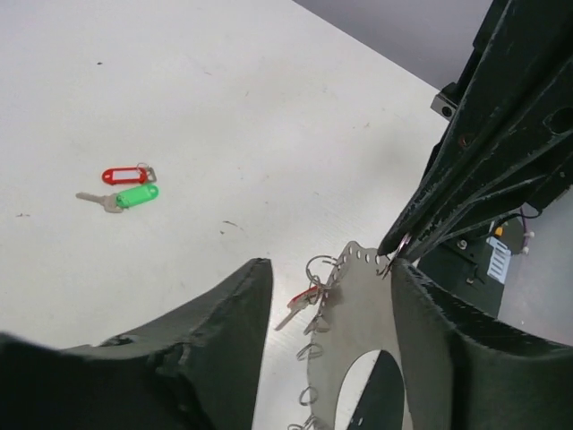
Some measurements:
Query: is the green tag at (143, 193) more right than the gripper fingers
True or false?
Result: false
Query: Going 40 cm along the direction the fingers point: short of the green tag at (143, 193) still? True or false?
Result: false
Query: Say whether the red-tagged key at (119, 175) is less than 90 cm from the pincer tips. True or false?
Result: true
